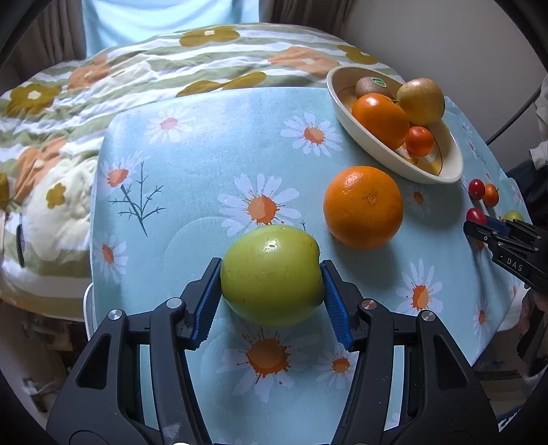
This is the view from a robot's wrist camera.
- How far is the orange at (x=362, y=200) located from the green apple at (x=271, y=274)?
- 7.1 cm
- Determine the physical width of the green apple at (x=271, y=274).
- 4.9 cm
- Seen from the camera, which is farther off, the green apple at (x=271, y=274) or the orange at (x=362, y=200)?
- The orange
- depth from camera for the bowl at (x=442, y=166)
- 19.7 cm
